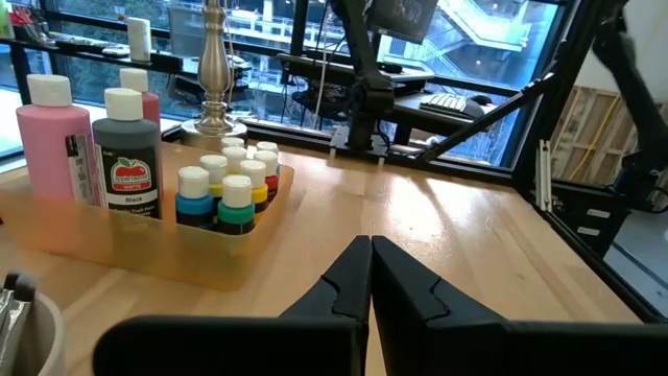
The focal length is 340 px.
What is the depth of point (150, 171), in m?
0.304
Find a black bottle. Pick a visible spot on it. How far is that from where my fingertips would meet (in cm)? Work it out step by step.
Where the fingertips would meet: pixel (368, 250), depth ≈ 11.0 cm
Black bottle: pixel (127, 157), depth ≈ 28.5 cm
Ahead = object depth − fingertip depth = 28.5 − 11.0 = 17.5 cm
Right of the fingertips ≈ -18.8 cm
Down from the fingertips ≈ -4.8 cm
Total distance = √(ahead² + right² + down²) = √(17.5² + (-18.8)² + (-4.8)²) = 26.1 cm
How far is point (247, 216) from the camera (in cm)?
31.5
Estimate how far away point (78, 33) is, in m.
3.390
